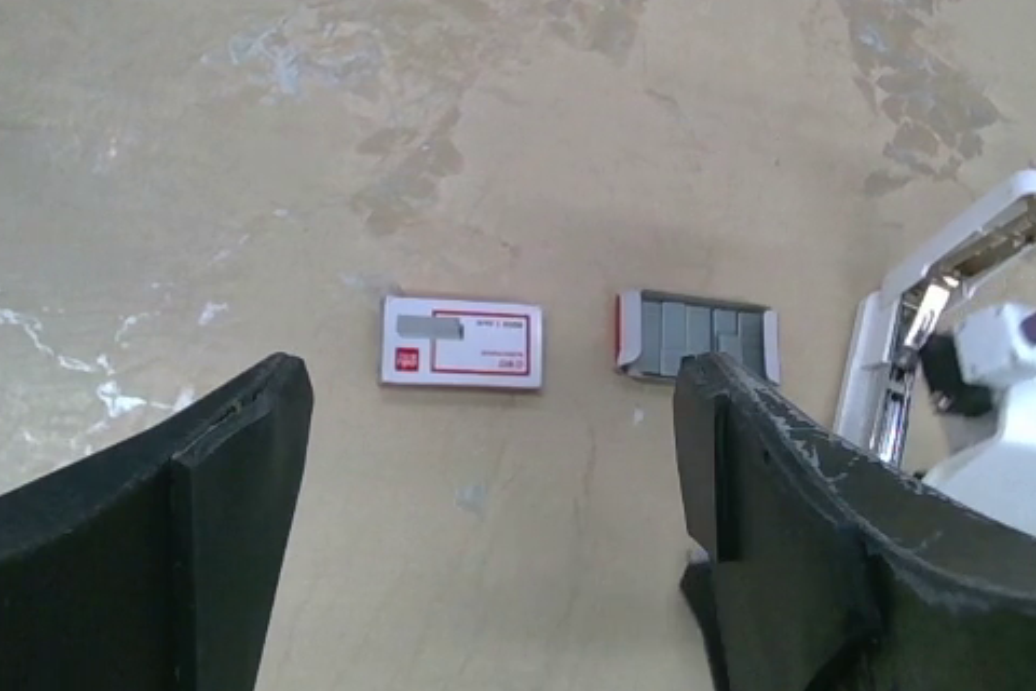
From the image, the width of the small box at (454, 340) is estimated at 3.6 cm.
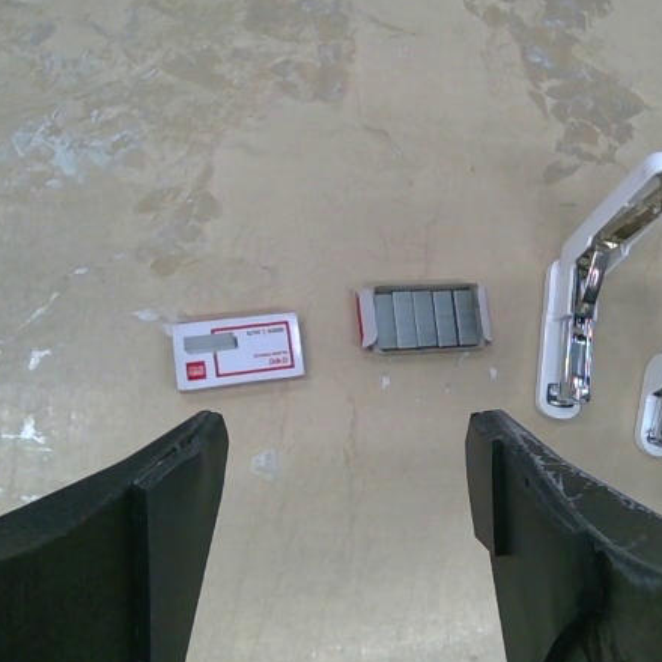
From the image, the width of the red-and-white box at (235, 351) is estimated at 3.6 cm.
